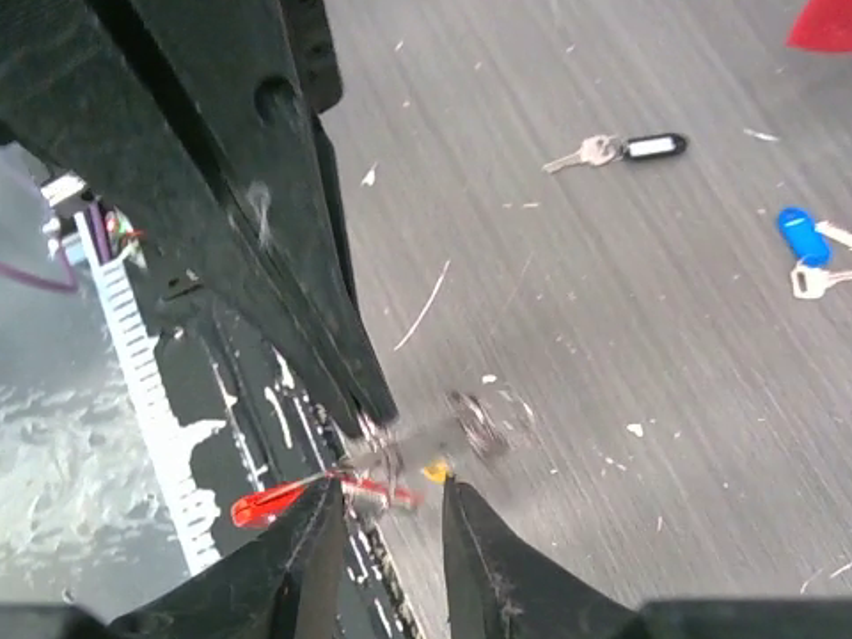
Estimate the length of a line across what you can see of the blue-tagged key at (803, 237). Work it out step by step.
Real size ~ 4.9 cm
Edge pixels: (786, 208), (821, 267)
Size in the image = sqrt((821 - 786)**2 + (267 - 208)**2) = 69 px
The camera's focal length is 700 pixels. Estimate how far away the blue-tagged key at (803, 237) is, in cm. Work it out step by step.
Depth = focal length * real size / size in the image = 700 * 4.9 / 69 = 49.7 cm
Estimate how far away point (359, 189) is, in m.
0.548
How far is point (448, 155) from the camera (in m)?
0.543
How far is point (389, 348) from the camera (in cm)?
51.5
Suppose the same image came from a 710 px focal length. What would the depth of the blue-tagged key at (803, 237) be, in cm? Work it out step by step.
Depth = focal length * real size / size in the image = 710 * 4.9 / 69 = 50.4 cm
